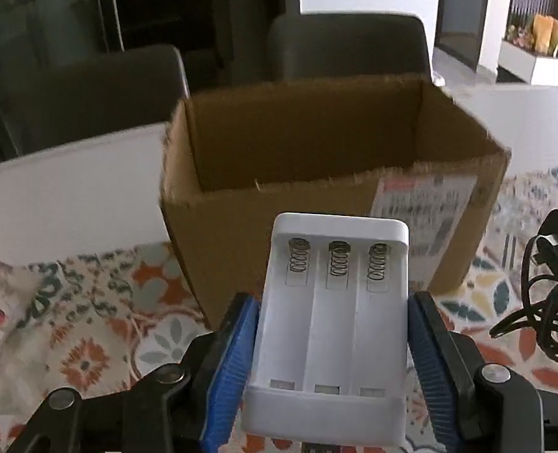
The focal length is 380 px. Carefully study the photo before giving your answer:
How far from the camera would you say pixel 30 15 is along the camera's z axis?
3.758 feet

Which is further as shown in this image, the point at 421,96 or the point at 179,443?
the point at 421,96

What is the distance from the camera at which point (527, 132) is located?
539 millimetres

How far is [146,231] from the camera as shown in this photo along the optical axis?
0.43 m

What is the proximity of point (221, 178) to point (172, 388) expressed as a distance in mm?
318

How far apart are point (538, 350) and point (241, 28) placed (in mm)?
1607

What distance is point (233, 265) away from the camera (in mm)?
260

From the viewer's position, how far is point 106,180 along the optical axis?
1.691 ft

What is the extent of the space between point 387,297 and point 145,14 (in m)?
3.35

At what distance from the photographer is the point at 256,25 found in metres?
1.48

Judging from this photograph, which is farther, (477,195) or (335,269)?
(477,195)

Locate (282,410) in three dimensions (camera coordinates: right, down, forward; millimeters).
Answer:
(0, 52, 99)

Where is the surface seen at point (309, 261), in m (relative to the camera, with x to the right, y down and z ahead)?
(0.010, 0.012, 0.127)

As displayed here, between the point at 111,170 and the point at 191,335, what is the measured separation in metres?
0.32

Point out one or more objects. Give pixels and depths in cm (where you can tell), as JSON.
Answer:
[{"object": "cardboard box", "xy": [330, 182]}, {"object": "battery charger", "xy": [333, 331], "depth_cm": 11.4}]

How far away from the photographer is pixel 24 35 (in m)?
1.19

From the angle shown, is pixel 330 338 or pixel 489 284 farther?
pixel 489 284

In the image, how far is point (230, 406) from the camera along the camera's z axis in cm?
8.6
